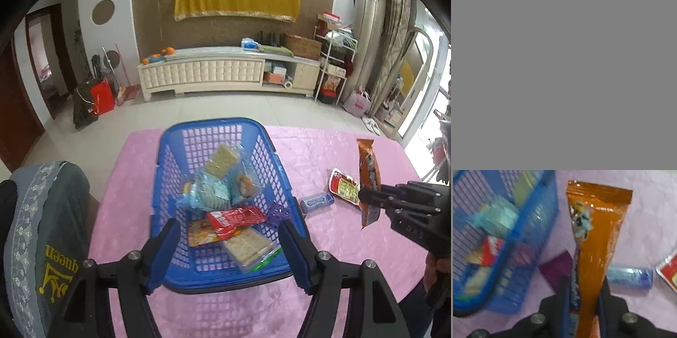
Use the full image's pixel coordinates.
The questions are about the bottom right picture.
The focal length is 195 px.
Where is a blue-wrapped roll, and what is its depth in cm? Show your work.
Pixel: (630, 277)
Edges: (628, 288), (630, 267)
Size in pixels = √((630 − 628)² + (288 − 267)²) = 21 px
Actual size ≈ 3.0 cm
Distance from the camera = focal length × actual size / size in pixels = 195 × 3.0 / 21 = 27.9 cm
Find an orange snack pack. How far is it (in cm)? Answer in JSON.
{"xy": [597, 237], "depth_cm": 10.3}
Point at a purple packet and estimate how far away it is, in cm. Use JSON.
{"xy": [558, 269], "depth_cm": 29.3}
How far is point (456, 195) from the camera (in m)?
0.270
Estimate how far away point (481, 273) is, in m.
0.246
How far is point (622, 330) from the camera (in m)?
0.073
